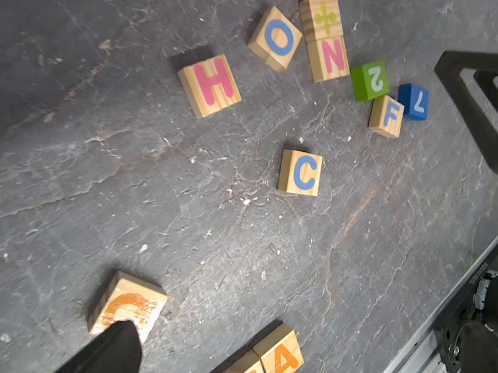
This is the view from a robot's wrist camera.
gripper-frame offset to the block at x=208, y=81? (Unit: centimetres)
left by 5.5 / up by 3.2 / forward by 14.3
